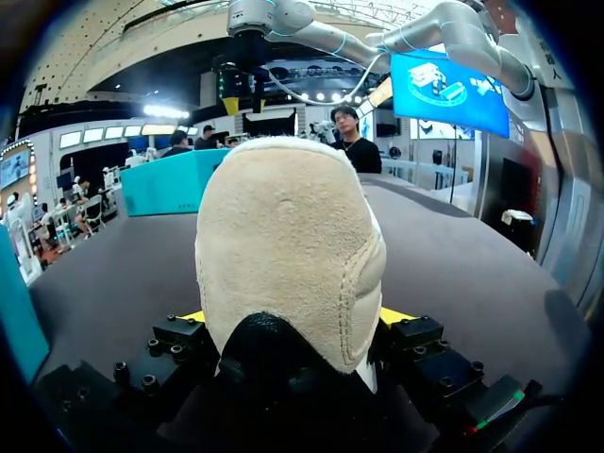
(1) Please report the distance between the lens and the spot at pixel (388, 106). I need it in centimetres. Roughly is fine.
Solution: 462
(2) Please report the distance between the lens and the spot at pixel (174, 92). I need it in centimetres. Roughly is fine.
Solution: 456
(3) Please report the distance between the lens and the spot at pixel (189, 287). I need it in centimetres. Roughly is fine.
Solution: 17
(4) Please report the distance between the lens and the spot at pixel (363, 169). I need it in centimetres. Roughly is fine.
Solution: 135
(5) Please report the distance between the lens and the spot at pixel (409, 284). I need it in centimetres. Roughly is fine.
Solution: 17
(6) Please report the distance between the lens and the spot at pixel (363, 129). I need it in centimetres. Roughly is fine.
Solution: 542
